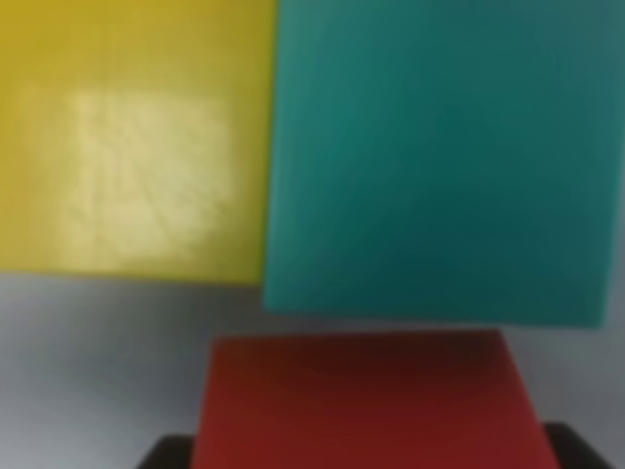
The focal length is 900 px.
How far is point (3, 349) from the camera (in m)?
0.151
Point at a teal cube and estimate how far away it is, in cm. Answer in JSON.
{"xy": [451, 139], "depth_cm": 9.4}
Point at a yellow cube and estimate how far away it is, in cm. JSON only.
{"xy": [84, 86], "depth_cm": 9.6}
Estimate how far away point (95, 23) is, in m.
0.095
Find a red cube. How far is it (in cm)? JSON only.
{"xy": [376, 460], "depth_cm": 10.0}
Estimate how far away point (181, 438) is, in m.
0.115
